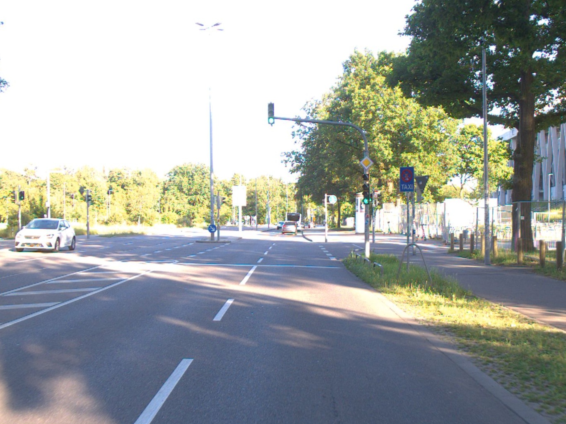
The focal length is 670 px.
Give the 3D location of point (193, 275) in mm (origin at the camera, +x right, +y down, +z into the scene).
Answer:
(-2500, 1694, 18732)

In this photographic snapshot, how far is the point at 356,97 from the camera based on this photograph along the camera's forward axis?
7396 centimetres

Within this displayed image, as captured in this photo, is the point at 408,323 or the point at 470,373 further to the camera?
the point at 408,323

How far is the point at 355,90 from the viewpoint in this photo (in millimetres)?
74545

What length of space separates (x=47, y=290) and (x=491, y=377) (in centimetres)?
1024

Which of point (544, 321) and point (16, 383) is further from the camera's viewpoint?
point (544, 321)

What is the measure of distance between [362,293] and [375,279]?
2.17 m

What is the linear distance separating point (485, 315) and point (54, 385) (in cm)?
703

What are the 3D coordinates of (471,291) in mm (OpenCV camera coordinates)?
(4076, 1629, 14325)

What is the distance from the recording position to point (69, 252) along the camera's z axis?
28645 mm

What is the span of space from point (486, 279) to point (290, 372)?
11374 millimetres

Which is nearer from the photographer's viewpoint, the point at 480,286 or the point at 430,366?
the point at 430,366

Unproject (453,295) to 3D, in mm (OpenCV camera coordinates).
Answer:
(3539, 1651, 13770)

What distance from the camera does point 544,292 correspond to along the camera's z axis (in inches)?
550

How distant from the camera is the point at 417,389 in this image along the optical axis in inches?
247

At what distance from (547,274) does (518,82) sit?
448 inches

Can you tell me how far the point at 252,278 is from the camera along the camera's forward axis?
59.3 ft

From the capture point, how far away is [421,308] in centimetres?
1193

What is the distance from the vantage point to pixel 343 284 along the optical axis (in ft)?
54.6

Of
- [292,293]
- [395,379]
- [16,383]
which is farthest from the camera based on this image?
[292,293]

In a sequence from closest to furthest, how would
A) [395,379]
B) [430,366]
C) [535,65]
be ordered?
[395,379], [430,366], [535,65]

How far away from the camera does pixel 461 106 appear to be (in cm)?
2877

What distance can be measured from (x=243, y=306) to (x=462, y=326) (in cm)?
403
